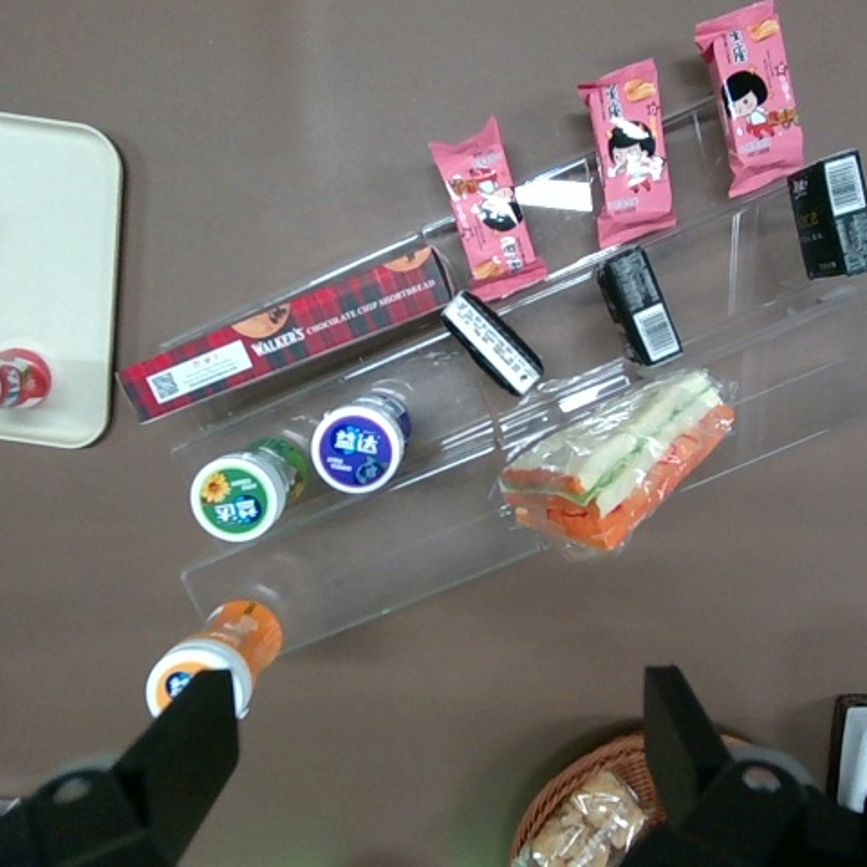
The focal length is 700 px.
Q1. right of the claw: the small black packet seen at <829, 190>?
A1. yes

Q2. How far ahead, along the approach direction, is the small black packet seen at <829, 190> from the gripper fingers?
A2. 295 millimetres

